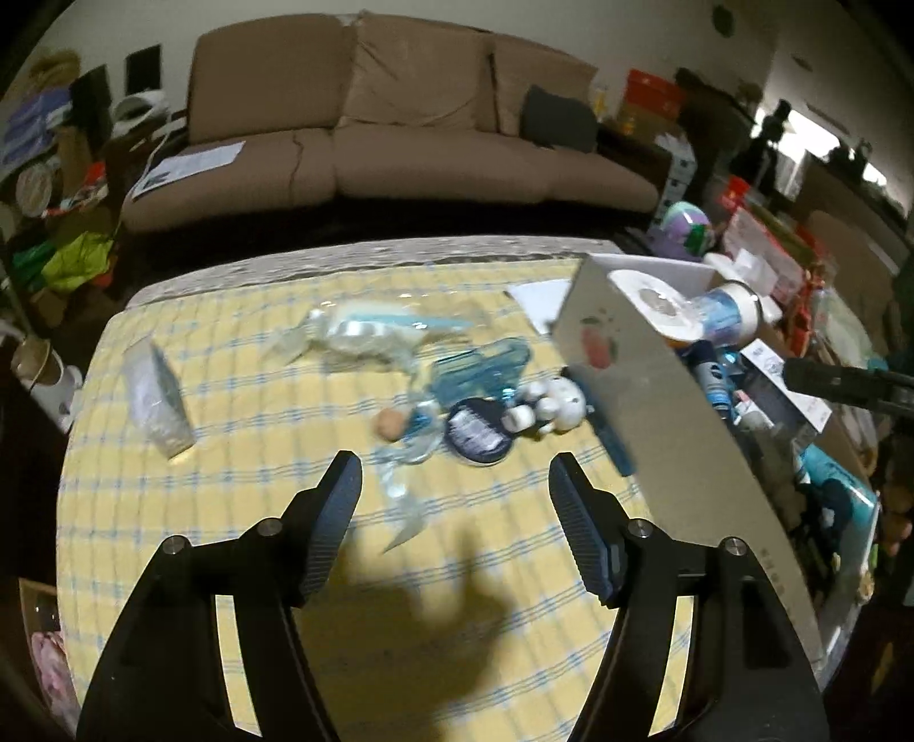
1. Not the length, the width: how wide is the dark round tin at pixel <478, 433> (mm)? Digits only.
54
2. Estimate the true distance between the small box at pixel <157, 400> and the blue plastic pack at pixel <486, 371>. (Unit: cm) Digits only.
25.2
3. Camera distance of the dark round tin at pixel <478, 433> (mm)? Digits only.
261
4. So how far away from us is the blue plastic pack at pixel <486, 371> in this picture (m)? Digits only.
0.280
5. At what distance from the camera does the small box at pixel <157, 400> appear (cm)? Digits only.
18.1
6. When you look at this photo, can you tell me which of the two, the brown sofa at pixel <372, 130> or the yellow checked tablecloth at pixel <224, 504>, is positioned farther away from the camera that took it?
brown sofa
